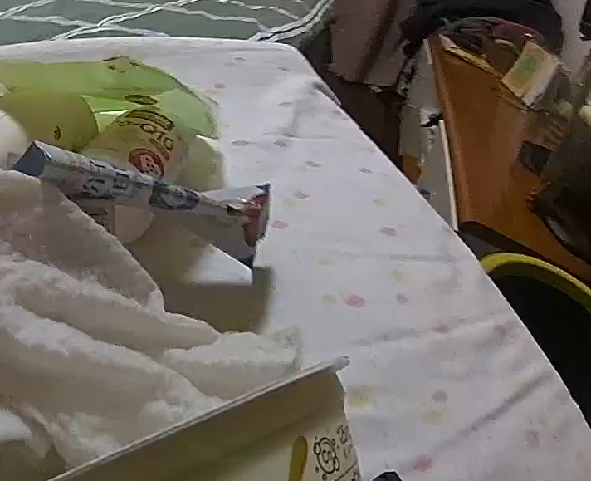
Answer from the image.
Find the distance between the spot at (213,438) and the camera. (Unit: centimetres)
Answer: 8.5 cm or so.
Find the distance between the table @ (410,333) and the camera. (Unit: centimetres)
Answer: 24.1 cm or so.
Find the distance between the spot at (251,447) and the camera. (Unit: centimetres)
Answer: 8.8 cm or so.
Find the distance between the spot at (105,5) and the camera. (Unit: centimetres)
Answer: 126.9 cm or so.
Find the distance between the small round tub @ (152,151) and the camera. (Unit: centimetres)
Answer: 22.5 cm or so.
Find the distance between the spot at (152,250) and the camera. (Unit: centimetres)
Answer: 23.3 cm or so.
